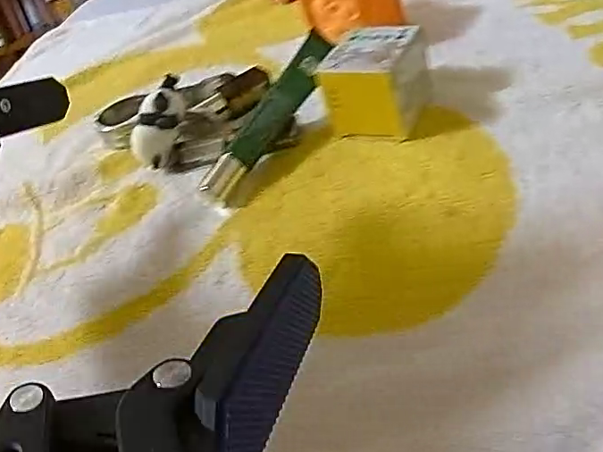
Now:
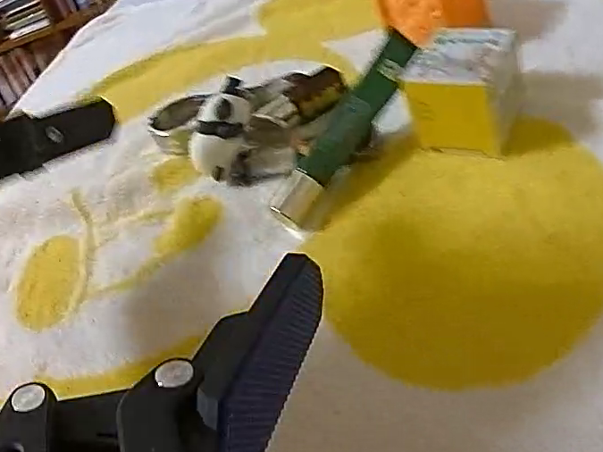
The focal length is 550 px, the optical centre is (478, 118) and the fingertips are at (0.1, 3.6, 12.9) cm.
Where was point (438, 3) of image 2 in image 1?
[356, 7]
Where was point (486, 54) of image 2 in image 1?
[391, 46]
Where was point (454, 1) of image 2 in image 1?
[371, 6]
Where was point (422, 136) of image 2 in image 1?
[337, 125]
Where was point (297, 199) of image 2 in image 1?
[224, 179]
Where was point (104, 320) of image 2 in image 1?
[51, 293]
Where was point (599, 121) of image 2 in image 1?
[499, 109]
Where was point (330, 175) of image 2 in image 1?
[254, 160]
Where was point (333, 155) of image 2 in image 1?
[256, 141]
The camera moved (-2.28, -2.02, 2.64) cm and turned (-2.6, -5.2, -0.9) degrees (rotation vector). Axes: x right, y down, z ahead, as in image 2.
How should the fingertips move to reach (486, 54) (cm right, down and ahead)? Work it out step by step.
Match in image 1: (391, 46)
Lens distortion: small
Without the rotation = (391, 46) rotated by (2.6, 5.2, 0.9) degrees = (442, 20)
Shift in x = 442 - 486 = -44 px
Pixels from centre = 442 - 478 = -36 px
Depth = (focal length · move right - pixels from centre · move ahead) / shift = (550 · (-2.28) - (-36) · 2.64) / (-44) = (-1254 - (-95.04)) / (-44) = -1158.96 / (-44) = 26.3 cm
Right of the camera = (x - centre x) · depth / focal length = (486 - 478) · 26.3 / 550 = 0.4 cm
Down from the camera = (y - centre y) · depth / focal length = (54 - 118) · 26.3 / 550 = -3.1 cm
Offset = (right, down, depth) - fingertips = (0.4, -3.1, 26.3) - (0.1, 3.6, 12.9) = (0.3, -6.7, 13.4) cm
Between the fingers? no
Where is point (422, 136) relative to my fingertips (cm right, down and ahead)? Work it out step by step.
Match in image 1: (337, 125)
Lens distortion: small
Without the rotation = (337, 125) rotated by (2.6, 5.2, 0.9) degrees = (389, 98)
Shift in y = 98 - 136 = -38 px
Pixels from centre = 98 - 118 = -20 px
Depth = (focal length · move down - pixels from centre · move ahead) / shift = (550 · (-2.02) - (-20) · 2.64) / (-38) = (-1111 - (-52.8)) / (-38) = -1058.2 / (-38) = 27.8 cm
Right of the camera = (x - centre x) · depth / focal length = (422 - 478) · 27.8 / 550 = -2.8 cm
Down from the camera = (y - centre y) · depth / focal length = (136 - 118) · 27.8 / 550 = 0.9 cm
Offset = (right, down, depth) - fingertips = (-2.8, 0.9, 27.8) - (0.1, 3.6, 12.9) = (-2.9, -2.7, 14.9) cm
Between the fingers? no
